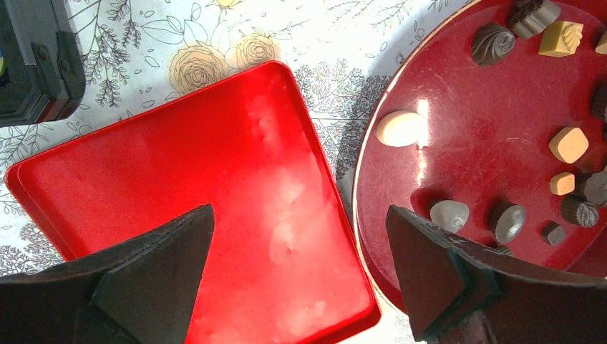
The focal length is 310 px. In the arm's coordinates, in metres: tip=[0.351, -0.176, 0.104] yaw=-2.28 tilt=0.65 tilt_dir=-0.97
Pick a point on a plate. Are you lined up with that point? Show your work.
Plate: at (496, 109)
Spot straight below the gripper: (279, 170)
Offset right in the picture ≈ 0.180 m
Offset up in the picture ≈ 0.047 m
Picture right, in the arm's axes = (cos(yaw), sin(yaw)) = (cos(-2.28), sin(-2.28)) = (-0.651, -0.759)
Picture up, in the arm's axes = (-sin(yaw), cos(yaw)) = (0.759, -0.651)
Move = offset right * picture right + offset up * picture up = 0.180 * (-0.651, -0.759) + 0.047 * (0.759, -0.651) = (-0.082, -0.167) m
New position = tip + move = (0.351, -0.176) + (-0.082, -0.167) = (0.269, -0.343) m
Distance to move = sqrt((-0.082)^2 + (-0.167)^2) = 0.186 m
Lined up (within 0.02 m)? 0.186 >= 0.02, so no
